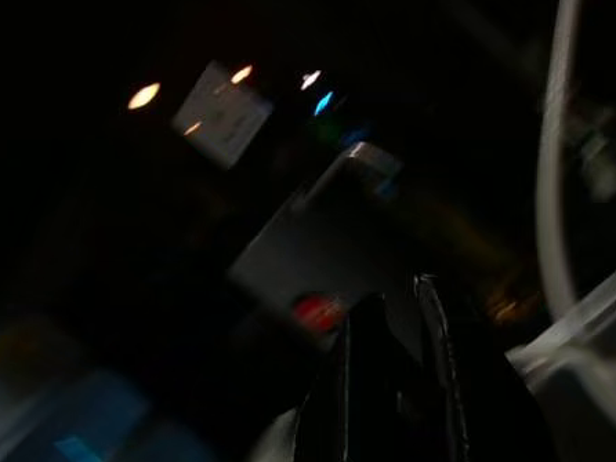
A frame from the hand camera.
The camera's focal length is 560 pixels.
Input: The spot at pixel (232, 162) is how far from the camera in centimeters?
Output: 67.6
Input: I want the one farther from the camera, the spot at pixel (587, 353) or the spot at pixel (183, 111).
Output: spot at pixel (183, 111)
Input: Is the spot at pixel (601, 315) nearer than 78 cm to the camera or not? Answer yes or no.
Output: Yes
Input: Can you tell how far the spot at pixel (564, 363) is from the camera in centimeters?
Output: 40.3
